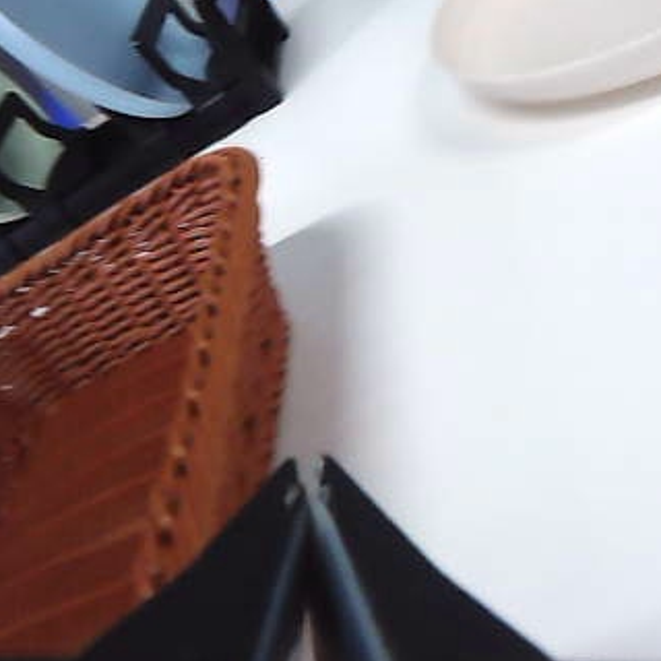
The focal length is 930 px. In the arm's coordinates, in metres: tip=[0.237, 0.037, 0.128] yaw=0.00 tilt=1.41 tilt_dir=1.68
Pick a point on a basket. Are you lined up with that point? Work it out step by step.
Basket: pixel (46, 451)
Where the gripper would land if lowered vertically: below the picture
Offset right in the picture ~ -0.192 m
Offset up in the picture ~ 0.219 m
Picture right, in the arm's axes = (cos(yaw), sin(yaw)) = (cos(0.00), sin(0.00)) = (1.000, 0.000)
Picture up, in the arm's axes = (-sin(yaw), cos(yaw)) = (0.000, 1.000)
Move = offset right * picture right + offset up * picture up = -0.192 * (1.000, 0.000) + 0.219 * (0.000, 1.000) = (-0.192, 0.219) m
New position = tip + move = (0.237, 0.037) + (-0.192, 0.219) = (0.045, 0.256) m
Distance to move = sqrt((-0.192)**2 + 0.219**2) = 0.291 m
Lined up (within 0.02 m)? 0.291 >= 0.02, so no
